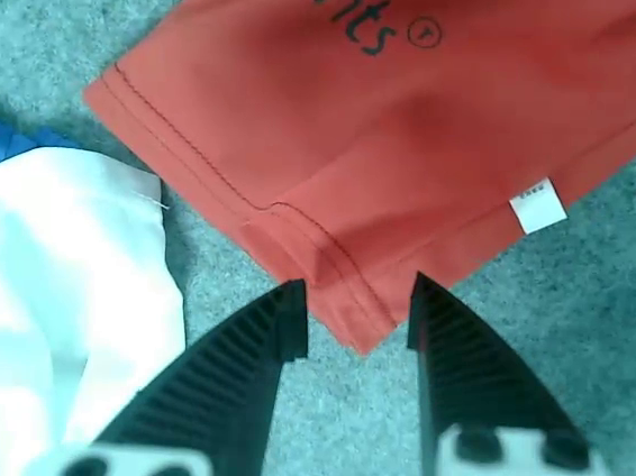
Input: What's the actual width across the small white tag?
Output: 0.6 in
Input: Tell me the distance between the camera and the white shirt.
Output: 7.5 in
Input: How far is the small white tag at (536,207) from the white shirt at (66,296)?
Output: 7.0 in
